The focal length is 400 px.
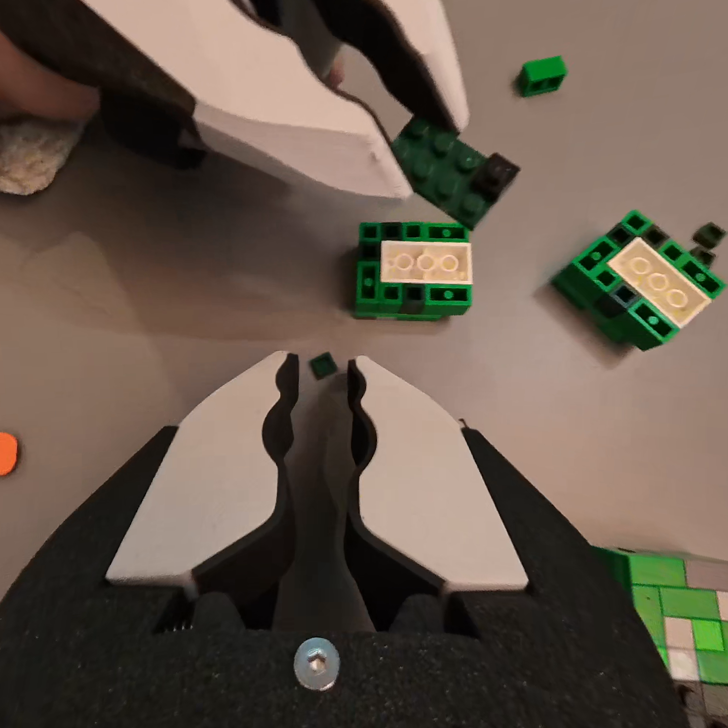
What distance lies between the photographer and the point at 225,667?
0.147 ft

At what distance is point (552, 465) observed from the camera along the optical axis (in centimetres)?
14.8

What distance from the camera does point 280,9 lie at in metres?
0.119

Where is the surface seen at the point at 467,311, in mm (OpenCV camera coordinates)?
(39, -19, 163)

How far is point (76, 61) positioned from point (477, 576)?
5.04 inches

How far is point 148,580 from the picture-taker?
0.186ft

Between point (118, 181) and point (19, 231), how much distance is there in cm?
4.7

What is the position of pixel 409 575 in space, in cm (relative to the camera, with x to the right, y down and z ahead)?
(0.7, 3.5, 6.4)

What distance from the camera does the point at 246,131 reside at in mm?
93

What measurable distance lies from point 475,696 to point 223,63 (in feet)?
0.399

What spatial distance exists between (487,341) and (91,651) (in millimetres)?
148

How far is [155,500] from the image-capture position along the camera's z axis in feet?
0.229

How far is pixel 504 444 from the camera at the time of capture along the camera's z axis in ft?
0.489

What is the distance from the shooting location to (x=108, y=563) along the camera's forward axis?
0.058 meters

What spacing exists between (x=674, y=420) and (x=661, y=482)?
2.3 centimetres

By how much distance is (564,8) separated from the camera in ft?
0.683

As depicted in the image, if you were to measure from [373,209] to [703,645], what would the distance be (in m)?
0.181

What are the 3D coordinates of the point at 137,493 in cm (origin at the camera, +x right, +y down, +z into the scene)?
(-4.4, 2.5, 7.1)
